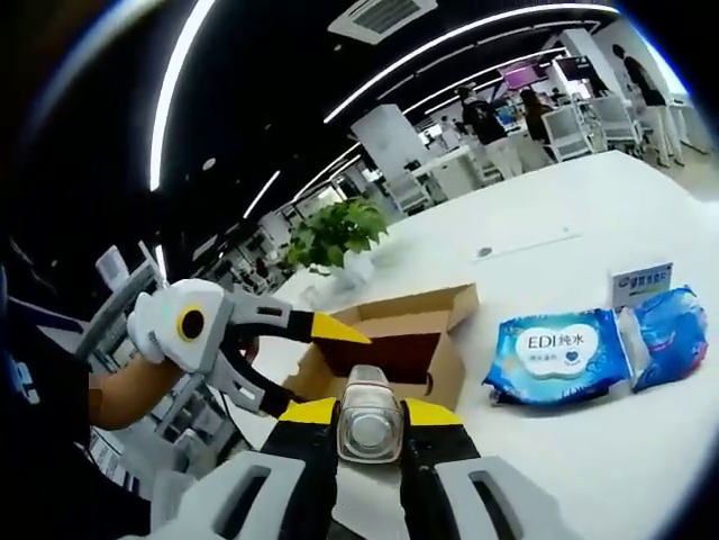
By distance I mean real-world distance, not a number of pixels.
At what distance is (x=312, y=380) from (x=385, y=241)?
79.5 cm

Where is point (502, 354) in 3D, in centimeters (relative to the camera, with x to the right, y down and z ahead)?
(16.2, 8.0, 25.2)

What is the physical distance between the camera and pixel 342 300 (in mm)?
819

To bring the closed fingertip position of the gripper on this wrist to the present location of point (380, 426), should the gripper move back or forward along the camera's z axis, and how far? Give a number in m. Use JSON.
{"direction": "back", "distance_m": 0.040}

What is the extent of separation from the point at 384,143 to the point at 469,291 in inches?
222.44

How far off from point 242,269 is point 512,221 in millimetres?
6226

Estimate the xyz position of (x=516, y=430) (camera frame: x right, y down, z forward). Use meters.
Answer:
(0.165, 0.160, 0.197)

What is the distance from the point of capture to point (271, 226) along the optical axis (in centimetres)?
560.9

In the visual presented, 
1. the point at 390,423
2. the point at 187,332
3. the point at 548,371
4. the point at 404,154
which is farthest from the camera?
the point at 404,154

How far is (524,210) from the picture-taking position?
0.56 meters

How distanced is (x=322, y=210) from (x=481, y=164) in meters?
2.73

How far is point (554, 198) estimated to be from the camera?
0.50 meters

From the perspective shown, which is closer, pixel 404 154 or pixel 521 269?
pixel 521 269

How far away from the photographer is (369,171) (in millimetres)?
5320

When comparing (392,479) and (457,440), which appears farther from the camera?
(392,479)

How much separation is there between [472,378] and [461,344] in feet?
0.24

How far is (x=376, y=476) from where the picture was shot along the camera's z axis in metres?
0.24

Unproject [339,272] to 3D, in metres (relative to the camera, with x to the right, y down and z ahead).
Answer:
(-0.105, -0.057, 0.818)

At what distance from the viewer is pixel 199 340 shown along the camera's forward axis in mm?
146

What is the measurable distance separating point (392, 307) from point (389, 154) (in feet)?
18.06

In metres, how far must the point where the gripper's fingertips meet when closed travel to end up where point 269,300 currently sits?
0.12

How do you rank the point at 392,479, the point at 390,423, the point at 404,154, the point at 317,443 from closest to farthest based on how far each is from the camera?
the point at 317,443 < the point at 390,423 < the point at 392,479 < the point at 404,154

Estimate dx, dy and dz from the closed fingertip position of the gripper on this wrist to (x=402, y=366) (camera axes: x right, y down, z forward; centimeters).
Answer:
(4.0, 6.6, 23.3)

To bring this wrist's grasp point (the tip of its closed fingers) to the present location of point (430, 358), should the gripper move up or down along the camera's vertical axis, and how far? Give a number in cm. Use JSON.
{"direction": "down", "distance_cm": 4.1}

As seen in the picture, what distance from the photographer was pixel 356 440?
0.09 m

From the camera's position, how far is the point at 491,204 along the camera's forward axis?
734 millimetres
